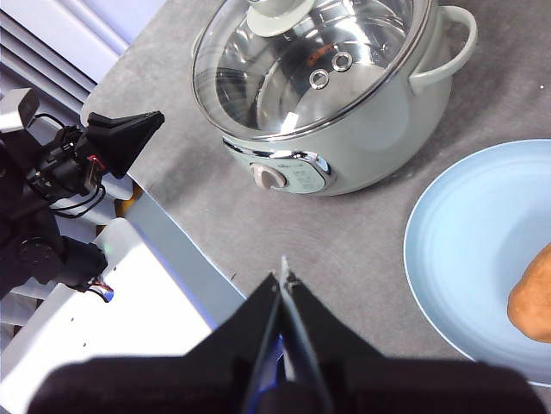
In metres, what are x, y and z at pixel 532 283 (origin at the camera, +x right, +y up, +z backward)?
(0.175, -0.054, -0.273)

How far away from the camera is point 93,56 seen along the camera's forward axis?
127.2cm

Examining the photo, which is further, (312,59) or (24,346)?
(24,346)

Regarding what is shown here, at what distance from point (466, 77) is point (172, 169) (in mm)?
397

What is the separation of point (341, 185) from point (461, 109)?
0.155 metres

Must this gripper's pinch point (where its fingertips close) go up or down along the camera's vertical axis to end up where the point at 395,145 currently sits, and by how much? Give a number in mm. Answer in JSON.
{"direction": "up", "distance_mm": 81}

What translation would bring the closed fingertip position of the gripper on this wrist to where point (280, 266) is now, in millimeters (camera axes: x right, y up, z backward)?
(-2, -41, -294)

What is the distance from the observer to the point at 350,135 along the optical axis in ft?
1.065

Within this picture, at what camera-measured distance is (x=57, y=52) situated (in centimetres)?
120.3

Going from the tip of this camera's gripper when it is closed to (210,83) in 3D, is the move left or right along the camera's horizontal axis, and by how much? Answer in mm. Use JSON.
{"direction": "left", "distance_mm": 76}

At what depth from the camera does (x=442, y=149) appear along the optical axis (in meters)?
0.397

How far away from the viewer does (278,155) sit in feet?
1.117

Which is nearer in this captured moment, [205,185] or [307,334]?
[307,334]

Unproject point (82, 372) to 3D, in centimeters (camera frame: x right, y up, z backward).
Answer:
(-2.8, -2.3, -5.4)

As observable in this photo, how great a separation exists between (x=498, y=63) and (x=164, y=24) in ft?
1.924

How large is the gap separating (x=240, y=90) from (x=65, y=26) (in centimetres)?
102.3

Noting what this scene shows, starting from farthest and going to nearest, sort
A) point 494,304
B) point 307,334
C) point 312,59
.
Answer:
1. point 312,59
2. point 494,304
3. point 307,334

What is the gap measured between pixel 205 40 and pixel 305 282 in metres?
0.281

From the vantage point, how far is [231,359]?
62mm

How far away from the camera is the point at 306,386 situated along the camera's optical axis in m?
0.071

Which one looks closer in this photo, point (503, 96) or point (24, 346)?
point (503, 96)

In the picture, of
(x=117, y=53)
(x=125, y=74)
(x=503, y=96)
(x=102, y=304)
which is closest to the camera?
(x=503, y=96)

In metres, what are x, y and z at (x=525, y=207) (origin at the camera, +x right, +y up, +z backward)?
(0.210, -0.001, -0.336)

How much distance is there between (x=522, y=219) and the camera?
334mm

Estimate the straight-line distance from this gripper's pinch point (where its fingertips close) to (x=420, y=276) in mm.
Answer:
246

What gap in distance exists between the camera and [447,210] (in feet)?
1.185

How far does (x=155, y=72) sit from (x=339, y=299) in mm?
523
